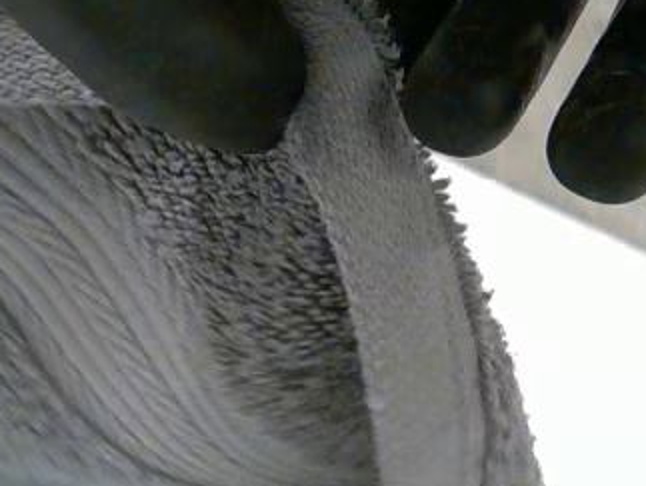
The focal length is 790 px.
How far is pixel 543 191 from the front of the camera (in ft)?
2.168

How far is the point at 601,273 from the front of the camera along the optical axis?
55.8 centimetres

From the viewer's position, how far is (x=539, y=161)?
0.657 meters

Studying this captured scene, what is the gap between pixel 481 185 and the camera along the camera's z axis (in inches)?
25.77

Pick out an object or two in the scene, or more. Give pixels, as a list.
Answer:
- towel [391,291]

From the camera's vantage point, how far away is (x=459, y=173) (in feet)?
2.189

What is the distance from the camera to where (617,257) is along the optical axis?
584 mm

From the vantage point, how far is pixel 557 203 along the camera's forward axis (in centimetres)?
65.3

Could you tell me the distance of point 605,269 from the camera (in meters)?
0.563
